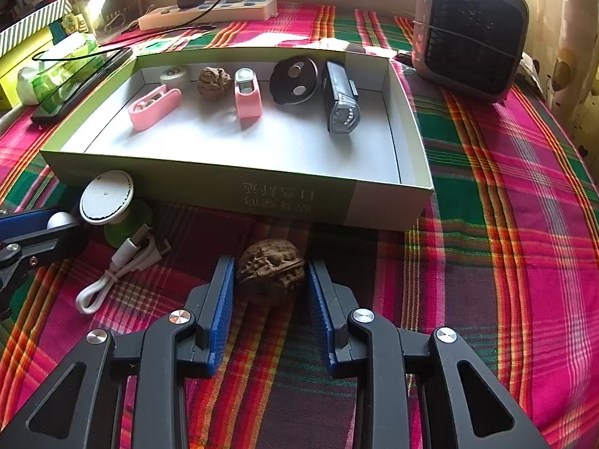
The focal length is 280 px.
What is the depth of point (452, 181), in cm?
15.8
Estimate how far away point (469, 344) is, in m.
0.095
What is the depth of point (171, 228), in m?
0.150
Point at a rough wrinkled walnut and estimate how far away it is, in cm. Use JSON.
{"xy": [270, 268], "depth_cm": 10.8}
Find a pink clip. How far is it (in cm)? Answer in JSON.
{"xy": [154, 106], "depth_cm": 20.2}
